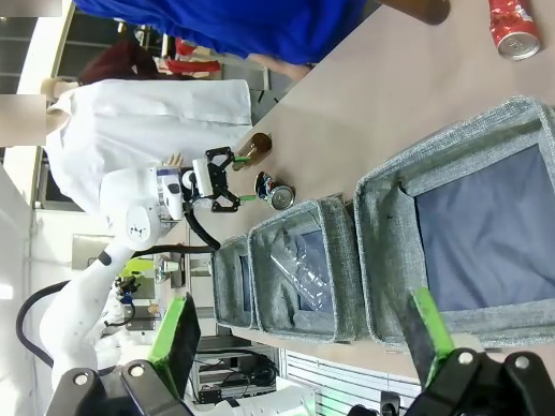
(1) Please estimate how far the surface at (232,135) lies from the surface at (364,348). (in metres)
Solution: Approx. 0.90 metres.
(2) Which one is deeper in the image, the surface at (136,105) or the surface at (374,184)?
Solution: The surface at (136,105).
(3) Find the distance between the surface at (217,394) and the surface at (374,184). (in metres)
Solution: Approx. 2.21 metres.
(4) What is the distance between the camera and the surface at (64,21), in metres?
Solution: Approx. 4.75 metres.
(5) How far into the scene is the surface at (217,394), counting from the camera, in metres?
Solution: Approx. 2.26 metres.
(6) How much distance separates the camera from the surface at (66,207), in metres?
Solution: Approx. 5.29 metres.
